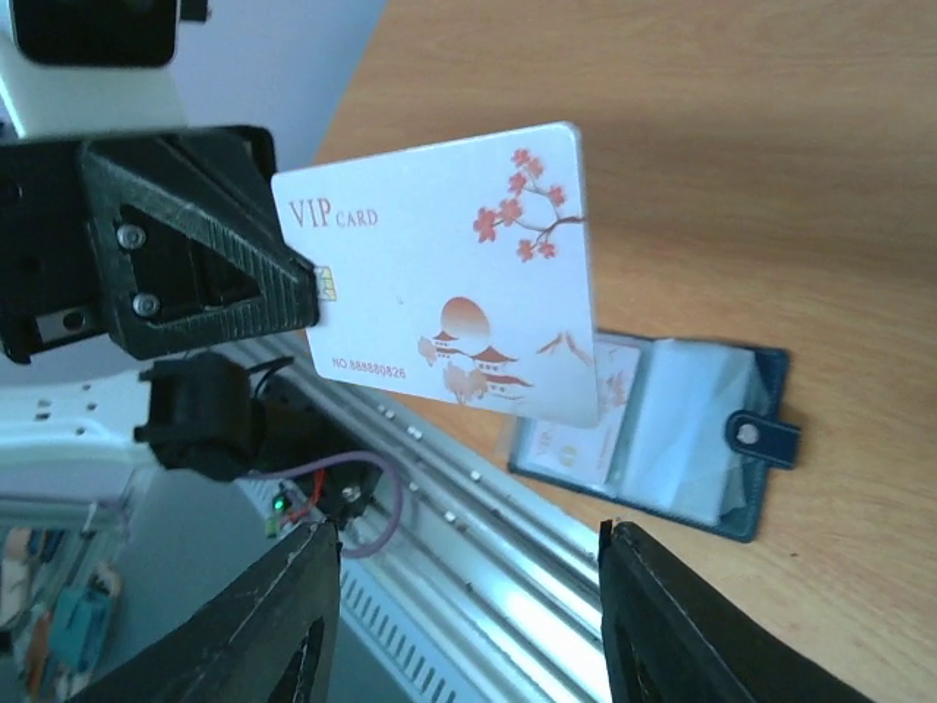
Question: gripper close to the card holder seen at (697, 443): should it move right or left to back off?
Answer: Left.

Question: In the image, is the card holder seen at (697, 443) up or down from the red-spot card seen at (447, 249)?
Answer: Down.

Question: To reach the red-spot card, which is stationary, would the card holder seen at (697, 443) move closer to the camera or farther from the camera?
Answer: Closer.

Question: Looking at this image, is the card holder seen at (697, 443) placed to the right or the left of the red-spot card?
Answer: Right.

